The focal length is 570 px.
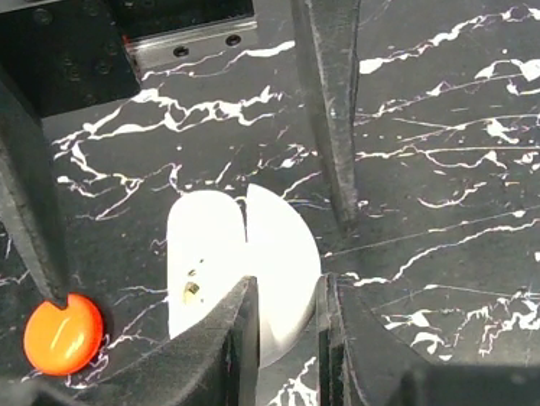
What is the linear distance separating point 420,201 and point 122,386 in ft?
0.91

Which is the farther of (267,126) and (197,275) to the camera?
(267,126)

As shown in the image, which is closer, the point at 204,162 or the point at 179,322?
the point at 179,322

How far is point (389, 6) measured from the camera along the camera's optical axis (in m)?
0.39

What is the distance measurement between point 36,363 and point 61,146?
163mm

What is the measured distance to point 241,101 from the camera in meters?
0.40

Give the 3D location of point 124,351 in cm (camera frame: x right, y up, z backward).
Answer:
(-8.9, -9.2, -35.6)

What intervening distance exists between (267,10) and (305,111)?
9.6 centimetres

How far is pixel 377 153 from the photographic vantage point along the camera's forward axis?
13.89 inches

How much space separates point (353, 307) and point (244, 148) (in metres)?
0.28

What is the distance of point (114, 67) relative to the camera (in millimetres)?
208

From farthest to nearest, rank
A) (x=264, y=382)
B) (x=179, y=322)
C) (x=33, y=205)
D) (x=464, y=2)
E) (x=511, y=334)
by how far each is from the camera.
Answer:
(x=464, y=2) → (x=264, y=382) → (x=511, y=334) → (x=33, y=205) → (x=179, y=322)

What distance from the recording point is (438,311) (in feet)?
1.00

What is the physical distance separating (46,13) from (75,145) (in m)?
0.26

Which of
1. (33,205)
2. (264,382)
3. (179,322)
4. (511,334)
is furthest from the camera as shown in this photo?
(264,382)

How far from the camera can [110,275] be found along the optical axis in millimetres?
380

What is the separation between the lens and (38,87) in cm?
20.6

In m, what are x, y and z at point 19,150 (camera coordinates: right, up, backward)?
(-0.074, 0.015, -0.176)

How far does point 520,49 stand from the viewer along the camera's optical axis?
1.146ft

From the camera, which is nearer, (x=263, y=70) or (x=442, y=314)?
(x=442, y=314)

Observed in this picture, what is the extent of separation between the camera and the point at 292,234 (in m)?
0.14

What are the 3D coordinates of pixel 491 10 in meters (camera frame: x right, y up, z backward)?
(0.146, 0.127, -0.366)

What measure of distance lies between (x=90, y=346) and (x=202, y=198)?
0.23 metres
